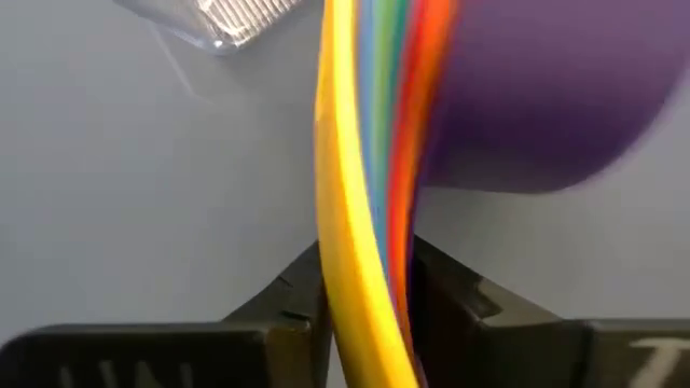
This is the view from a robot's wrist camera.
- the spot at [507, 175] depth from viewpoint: 0.093 metres
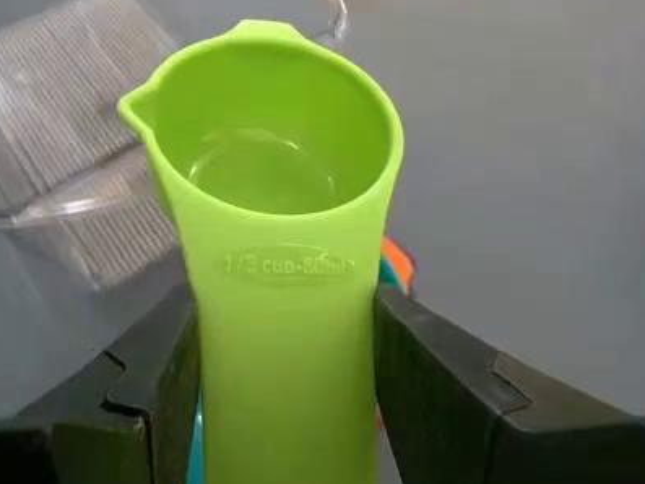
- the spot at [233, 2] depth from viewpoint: 0.344 metres
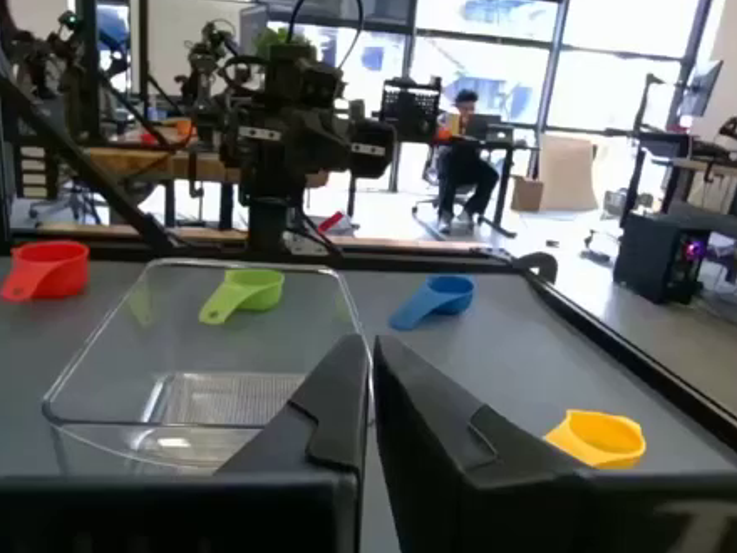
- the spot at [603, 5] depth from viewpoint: 4.384 metres
